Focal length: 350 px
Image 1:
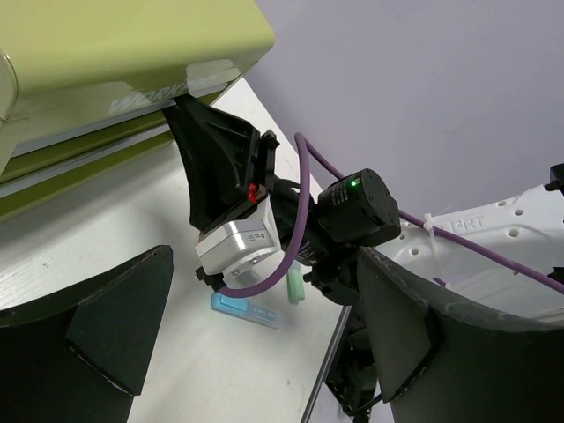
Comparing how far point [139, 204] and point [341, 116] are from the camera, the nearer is point [139, 204].
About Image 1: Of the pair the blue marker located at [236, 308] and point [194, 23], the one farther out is the blue marker located at [236, 308].
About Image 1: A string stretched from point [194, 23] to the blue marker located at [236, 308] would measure 31.1 cm.
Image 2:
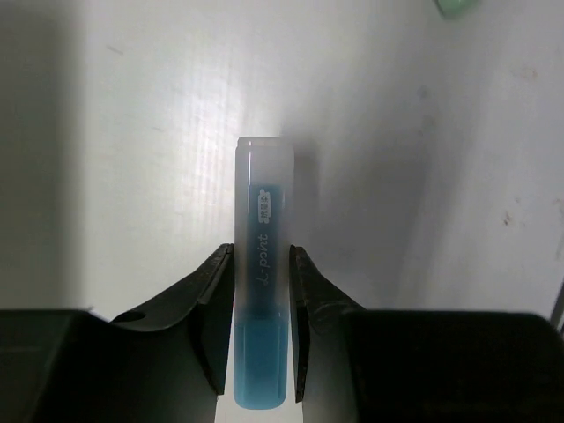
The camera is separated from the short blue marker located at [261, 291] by 13.6 cm.
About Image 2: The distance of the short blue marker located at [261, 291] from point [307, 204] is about 7.3 cm.
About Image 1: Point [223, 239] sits 23.7 cm from the camera.
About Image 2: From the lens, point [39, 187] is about 19.8 cm away.
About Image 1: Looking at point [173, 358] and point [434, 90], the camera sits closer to point [173, 358].
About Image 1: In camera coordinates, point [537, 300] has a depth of 36.3 cm.
